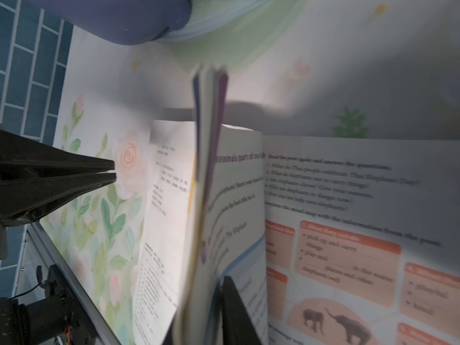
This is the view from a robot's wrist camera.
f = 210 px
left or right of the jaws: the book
Right
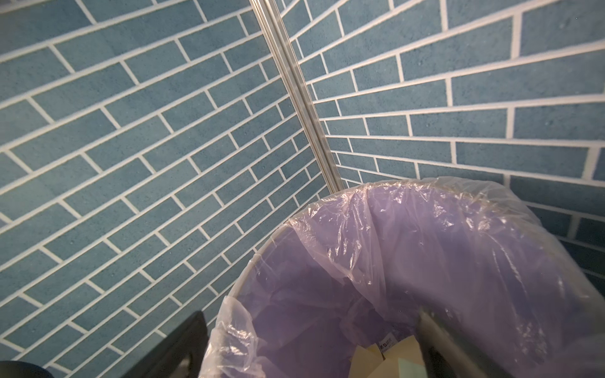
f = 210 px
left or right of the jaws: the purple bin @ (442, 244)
Right
